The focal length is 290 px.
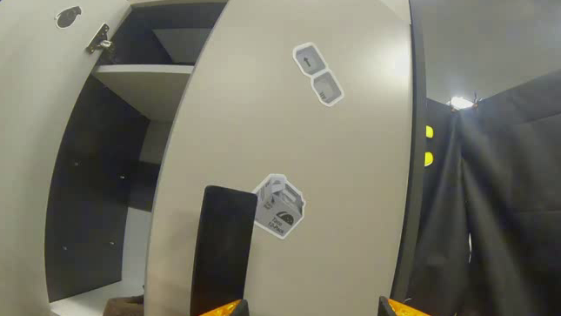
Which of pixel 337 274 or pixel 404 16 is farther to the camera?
pixel 404 16

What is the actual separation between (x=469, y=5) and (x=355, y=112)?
65.88 inches

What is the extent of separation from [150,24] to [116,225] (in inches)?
19.41

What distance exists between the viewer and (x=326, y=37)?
0.278 m

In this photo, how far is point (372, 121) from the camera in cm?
27.4

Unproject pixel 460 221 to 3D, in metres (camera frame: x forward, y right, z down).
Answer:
(0.890, 0.695, 0.266)

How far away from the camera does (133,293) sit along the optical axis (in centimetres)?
48.0

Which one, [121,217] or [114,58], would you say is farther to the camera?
[121,217]

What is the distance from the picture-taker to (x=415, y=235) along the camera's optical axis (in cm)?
26.4

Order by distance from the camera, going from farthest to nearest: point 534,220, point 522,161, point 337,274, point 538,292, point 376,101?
1. point 522,161
2. point 534,220
3. point 538,292
4. point 376,101
5. point 337,274

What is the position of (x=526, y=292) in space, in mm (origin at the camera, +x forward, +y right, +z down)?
(498, 742, 443)

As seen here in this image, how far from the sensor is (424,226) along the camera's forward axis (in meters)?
0.926

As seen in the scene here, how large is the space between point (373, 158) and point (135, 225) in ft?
1.828

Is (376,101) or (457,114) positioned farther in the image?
(457,114)

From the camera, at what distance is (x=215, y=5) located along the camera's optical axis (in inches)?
16.28

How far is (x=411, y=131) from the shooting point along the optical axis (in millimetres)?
292

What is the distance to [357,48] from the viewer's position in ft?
0.949

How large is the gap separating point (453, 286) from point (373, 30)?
1.019 meters

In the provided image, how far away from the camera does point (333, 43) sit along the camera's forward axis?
0.918ft

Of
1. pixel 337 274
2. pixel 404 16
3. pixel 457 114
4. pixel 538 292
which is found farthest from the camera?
pixel 457 114

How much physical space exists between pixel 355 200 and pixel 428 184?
90.8 centimetres

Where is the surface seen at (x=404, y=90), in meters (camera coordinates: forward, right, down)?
(0.299, 0.144, -0.095)

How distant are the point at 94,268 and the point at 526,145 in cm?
129.0
